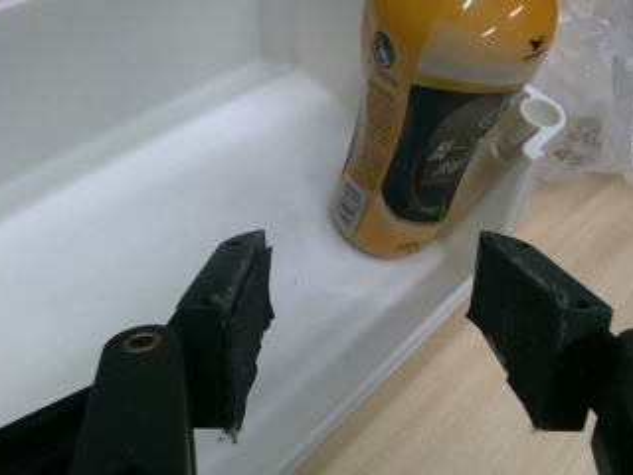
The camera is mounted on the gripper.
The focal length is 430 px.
farther-by the spot at pixel (424, 390) vs the spot at pixel (521, 333):
0.114 m
the bottle at (440, 117) range from camera:
0.138 m
the spot at pixel (430, 456) depth (from camera):
0.181 m
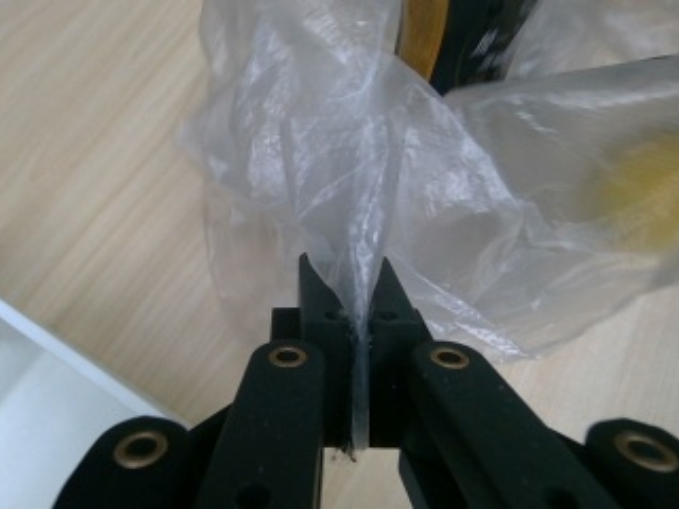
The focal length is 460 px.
the spot at pixel (236, 312) range from camera:
0.224 m
the spot at pixel (546, 355) depth (from camera):
0.218 m
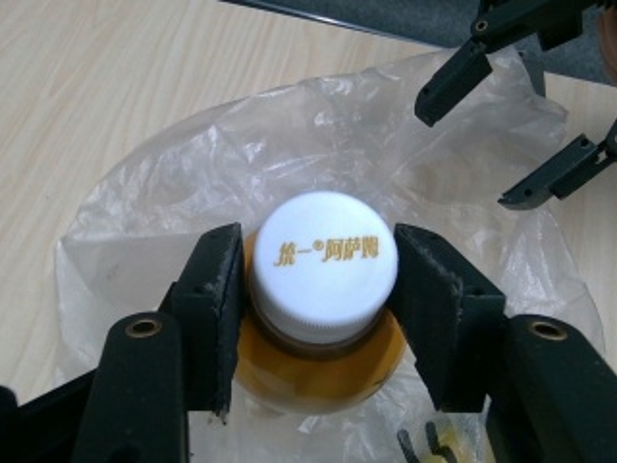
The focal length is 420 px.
the white cap at (322, 263) range from camera:
0.082 m
the spot at pixel (143, 288) depth (from camera):
0.212 m
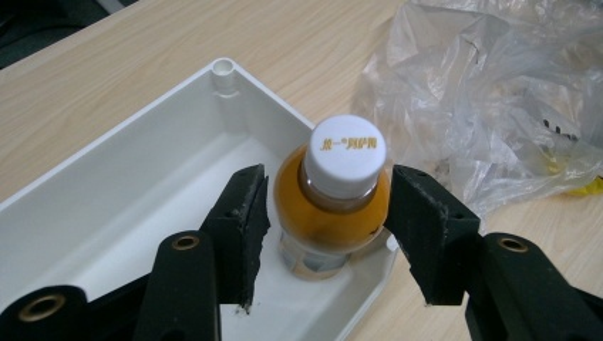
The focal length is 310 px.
the spot at pixel (471, 162) range from camera:
0.206 m
the bottle at (333, 213) depth (from camera):
0.133 m
